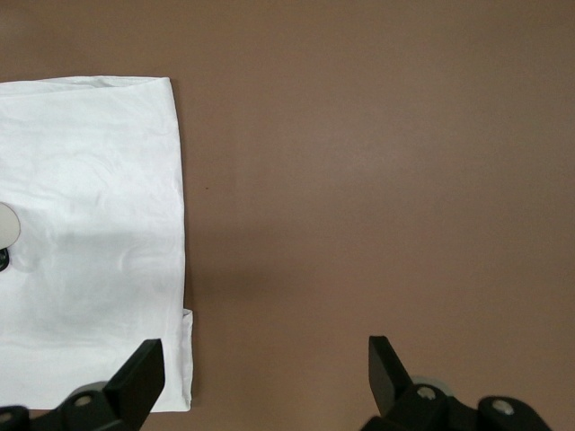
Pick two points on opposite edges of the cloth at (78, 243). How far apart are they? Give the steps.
Physical size ≈ 30.7 cm
Opposite edges: (14, 243), (183, 243)
Apparent size = 183 - 14 = 169 px
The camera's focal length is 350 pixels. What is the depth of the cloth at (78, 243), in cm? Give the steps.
Distance from the camera = focal length · physical size / apparent size = 350 · 30.7 / 169 = 63.6 cm
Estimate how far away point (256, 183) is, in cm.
60.8
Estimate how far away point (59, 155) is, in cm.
60.5
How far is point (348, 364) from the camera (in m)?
0.630
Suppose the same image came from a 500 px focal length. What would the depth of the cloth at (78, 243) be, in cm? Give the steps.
Distance from the camera = focal length · physical size / apparent size = 500 · 30.7 / 169 = 90.8 cm
